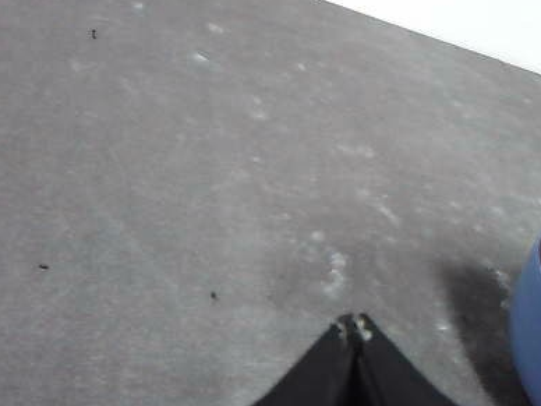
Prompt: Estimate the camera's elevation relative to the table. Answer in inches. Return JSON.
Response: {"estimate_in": 8}

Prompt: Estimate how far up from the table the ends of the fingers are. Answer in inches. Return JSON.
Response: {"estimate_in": 5}

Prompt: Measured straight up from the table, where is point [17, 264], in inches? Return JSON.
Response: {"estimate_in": 0}

